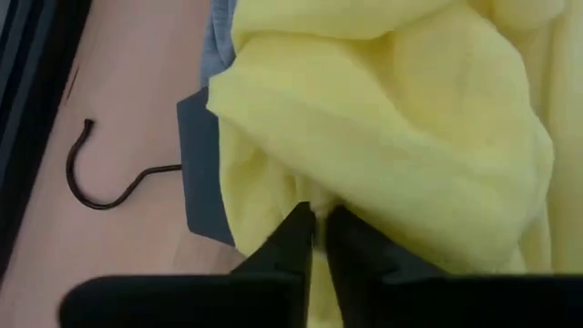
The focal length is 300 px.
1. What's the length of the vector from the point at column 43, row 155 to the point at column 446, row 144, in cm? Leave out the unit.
20.9
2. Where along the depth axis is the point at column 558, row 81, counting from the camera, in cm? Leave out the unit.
10.0
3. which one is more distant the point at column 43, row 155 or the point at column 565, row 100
point at column 43, row 155
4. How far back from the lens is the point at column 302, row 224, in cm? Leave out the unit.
8.4
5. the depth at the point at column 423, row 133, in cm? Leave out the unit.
8.7
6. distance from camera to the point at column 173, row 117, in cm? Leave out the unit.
16.3
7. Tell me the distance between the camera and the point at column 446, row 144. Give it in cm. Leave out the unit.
8.5
